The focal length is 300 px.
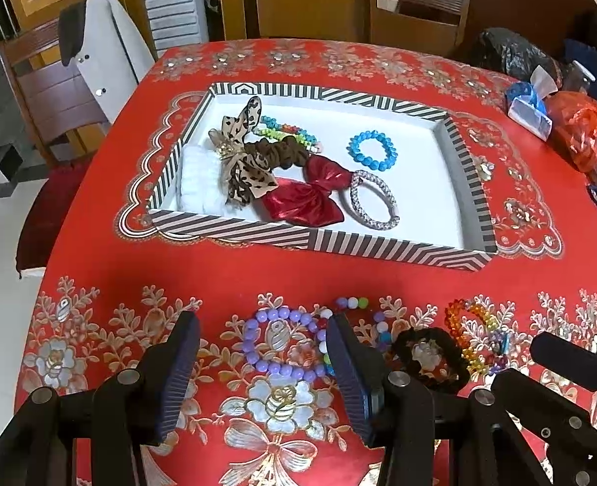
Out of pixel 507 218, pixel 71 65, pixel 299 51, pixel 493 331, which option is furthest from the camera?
pixel 71 65

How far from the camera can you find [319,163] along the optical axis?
0.312 meters

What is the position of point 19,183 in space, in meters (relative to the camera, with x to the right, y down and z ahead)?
(-1.738, -0.395, 1.286)

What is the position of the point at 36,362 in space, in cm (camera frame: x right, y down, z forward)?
(-24.1, 11.3, 19.0)

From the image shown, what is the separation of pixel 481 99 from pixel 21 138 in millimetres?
2509

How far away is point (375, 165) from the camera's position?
32.7 cm

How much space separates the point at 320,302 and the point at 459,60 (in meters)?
1.108

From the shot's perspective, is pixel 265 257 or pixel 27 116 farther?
pixel 27 116

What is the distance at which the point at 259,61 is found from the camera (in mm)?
479

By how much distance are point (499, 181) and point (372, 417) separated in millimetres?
409

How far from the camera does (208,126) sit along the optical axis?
0.358 m

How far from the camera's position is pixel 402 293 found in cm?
25.8

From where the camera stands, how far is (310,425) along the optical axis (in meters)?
0.196

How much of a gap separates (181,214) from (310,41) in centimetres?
51.9

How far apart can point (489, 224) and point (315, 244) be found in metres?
0.178

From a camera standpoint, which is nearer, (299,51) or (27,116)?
(299,51)

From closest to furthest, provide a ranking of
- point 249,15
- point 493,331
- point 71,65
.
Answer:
1. point 493,331
2. point 71,65
3. point 249,15

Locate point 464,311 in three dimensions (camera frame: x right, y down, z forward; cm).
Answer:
(15.8, 6.2, 25.2)

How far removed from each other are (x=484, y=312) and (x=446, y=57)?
3.329 feet

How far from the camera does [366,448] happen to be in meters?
0.187

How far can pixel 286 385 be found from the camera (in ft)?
0.691

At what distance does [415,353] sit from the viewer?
22.9cm

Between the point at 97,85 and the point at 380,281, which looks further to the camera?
the point at 97,85
